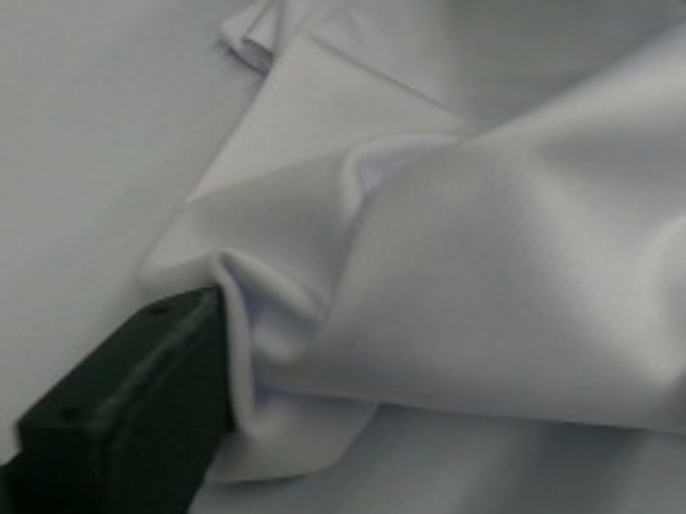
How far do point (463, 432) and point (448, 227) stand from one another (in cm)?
5.1

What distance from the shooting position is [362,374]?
3.68 inches

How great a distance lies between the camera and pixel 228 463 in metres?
0.103

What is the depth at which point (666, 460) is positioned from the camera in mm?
121

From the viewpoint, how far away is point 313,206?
102 mm

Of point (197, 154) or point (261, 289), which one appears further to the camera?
point (197, 154)

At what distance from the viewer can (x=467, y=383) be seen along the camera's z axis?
0.090 metres

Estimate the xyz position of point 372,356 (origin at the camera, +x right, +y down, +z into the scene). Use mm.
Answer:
(4, 14, 92)

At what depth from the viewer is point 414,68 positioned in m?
0.164

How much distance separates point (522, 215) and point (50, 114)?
12.7cm

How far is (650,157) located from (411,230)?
39mm

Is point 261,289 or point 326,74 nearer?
point 261,289

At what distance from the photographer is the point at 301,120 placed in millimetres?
144

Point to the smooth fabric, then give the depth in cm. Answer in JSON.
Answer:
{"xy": [494, 286], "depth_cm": 8.9}

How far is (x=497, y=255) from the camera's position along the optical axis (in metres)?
0.089

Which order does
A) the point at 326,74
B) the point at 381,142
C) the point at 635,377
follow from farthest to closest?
the point at 326,74, the point at 381,142, the point at 635,377

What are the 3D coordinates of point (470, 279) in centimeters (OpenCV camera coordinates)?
(1.8, 0.3, 9.0)

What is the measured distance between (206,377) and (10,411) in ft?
0.190
